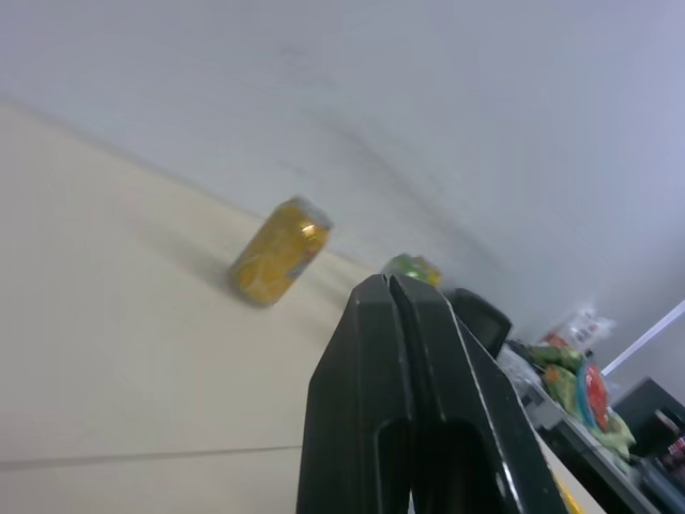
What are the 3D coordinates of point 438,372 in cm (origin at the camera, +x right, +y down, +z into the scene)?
(1.4, 1.7, 6.3)

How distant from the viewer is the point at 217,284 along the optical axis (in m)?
0.368

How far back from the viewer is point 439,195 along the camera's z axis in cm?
79.9

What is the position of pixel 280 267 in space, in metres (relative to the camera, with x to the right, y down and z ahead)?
(-0.060, 0.009, 0.411)

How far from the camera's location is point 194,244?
1.273ft

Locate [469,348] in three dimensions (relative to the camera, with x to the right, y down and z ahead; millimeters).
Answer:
(21, 15, 68)

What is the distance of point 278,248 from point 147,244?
0.118m

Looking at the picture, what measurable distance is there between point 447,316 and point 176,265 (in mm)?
317

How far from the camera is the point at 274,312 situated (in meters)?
0.398

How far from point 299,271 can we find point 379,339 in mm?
359

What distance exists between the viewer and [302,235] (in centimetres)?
40.5

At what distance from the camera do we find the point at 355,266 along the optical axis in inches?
30.40

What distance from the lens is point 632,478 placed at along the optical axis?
39.95 inches

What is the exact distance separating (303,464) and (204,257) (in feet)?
1.135

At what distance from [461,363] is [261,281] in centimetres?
35.1

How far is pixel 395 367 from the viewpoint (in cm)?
6.4

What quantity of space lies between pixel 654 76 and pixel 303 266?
867 millimetres

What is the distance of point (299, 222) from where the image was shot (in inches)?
15.89
